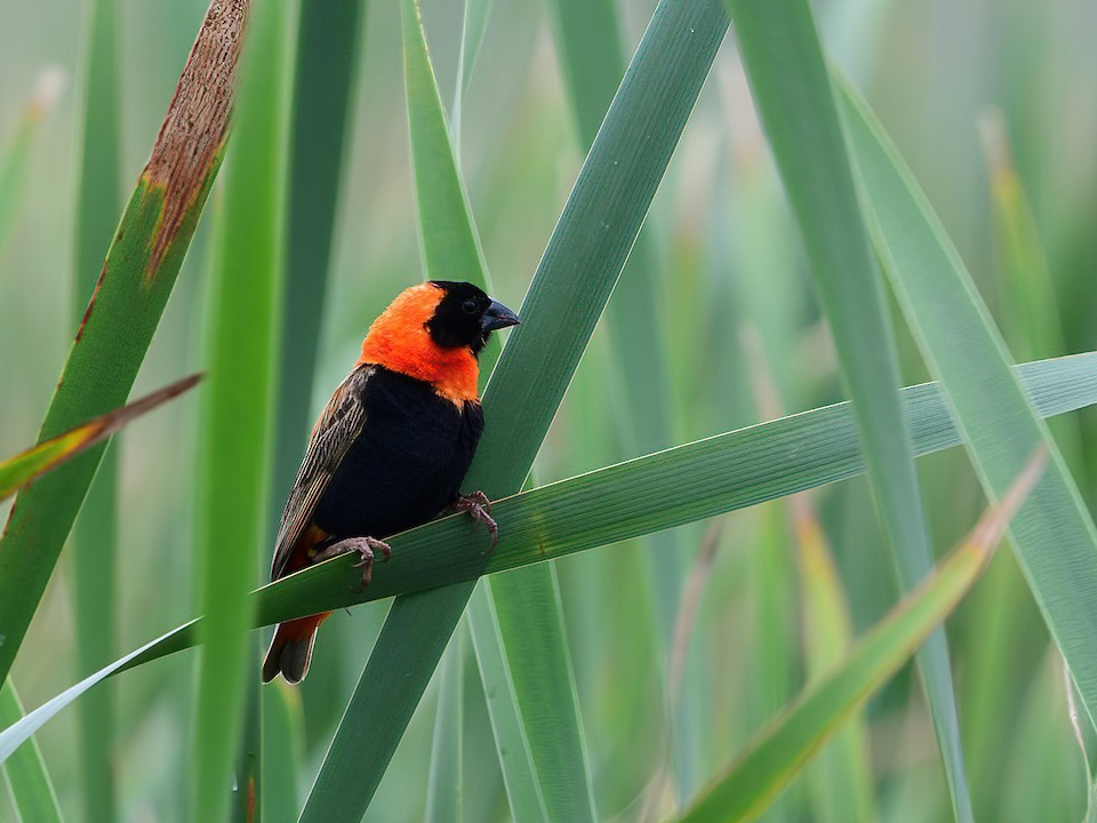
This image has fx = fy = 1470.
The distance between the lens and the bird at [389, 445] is 39.0 centimeters.
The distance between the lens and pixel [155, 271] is 27.8 centimeters.
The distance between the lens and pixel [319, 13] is 30.3 centimeters.
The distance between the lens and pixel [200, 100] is 28.8 centimeters.
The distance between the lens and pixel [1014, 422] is 26.2 centimeters.
